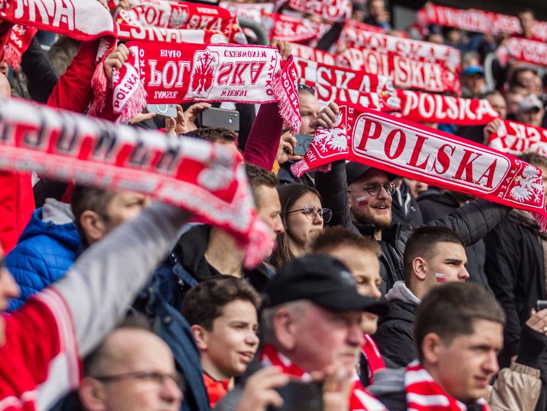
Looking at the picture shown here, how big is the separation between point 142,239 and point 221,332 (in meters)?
1.94

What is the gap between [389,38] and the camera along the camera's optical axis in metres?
22.1

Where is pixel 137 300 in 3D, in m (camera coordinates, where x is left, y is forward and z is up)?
(0.44, 6.40, -0.31)

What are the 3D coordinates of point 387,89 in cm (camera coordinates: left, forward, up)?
(-87, 1500, 88)

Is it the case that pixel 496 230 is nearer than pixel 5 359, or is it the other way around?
pixel 5 359

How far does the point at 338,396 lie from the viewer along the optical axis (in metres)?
5.39

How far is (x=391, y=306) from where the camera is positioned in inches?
365

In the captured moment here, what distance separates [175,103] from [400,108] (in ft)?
17.2

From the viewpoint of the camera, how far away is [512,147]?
1644cm

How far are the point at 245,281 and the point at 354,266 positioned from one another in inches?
24.3

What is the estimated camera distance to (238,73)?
36.5 feet

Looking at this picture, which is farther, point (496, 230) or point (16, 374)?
point (496, 230)

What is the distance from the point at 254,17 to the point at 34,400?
14698 millimetres

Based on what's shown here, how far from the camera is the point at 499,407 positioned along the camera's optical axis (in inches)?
325

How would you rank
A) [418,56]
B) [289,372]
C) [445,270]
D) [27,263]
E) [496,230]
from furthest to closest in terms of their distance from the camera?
[418,56], [496,230], [445,270], [27,263], [289,372]

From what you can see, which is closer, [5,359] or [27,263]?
[5,359]

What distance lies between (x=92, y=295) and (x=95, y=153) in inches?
25.3

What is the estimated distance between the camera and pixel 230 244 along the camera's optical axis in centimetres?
849

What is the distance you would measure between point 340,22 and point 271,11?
1.51 meters

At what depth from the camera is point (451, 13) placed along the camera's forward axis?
1211 inches

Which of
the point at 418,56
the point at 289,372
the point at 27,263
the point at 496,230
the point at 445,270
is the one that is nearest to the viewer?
the point at 289,372

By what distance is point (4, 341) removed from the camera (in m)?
5.10

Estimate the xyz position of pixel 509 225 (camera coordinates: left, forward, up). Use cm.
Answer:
(-166, 1388, -14)
